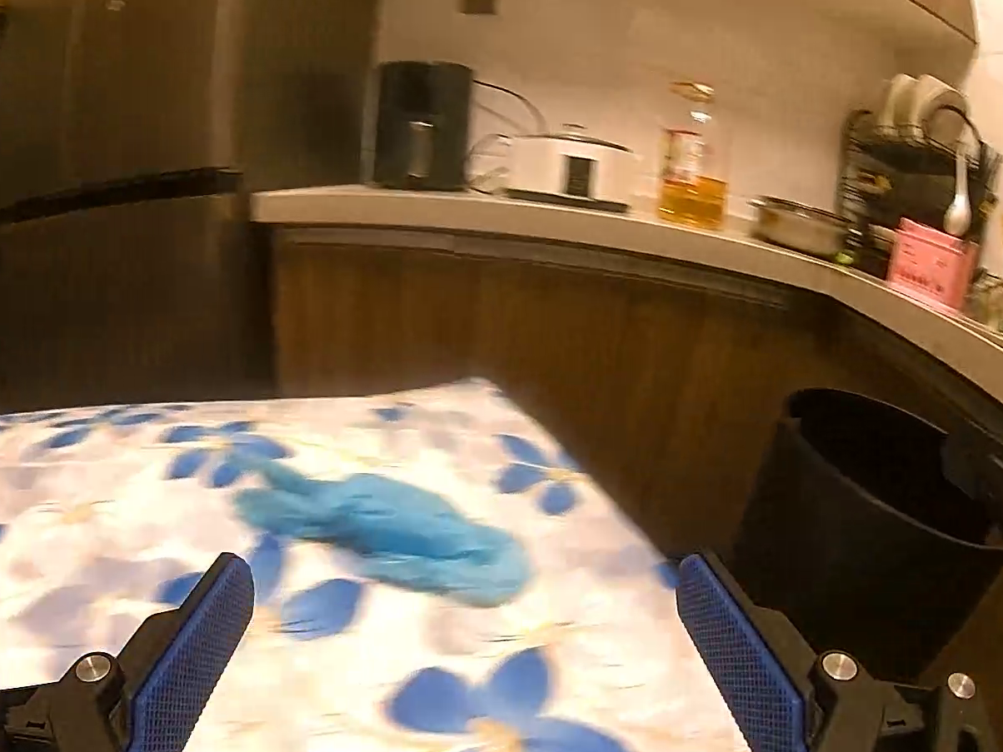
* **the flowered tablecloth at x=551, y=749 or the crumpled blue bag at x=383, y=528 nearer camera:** The flowered tablecloth
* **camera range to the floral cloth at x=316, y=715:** 17 cm
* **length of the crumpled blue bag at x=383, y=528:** 15 cm
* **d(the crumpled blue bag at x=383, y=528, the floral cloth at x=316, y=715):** 10 cm
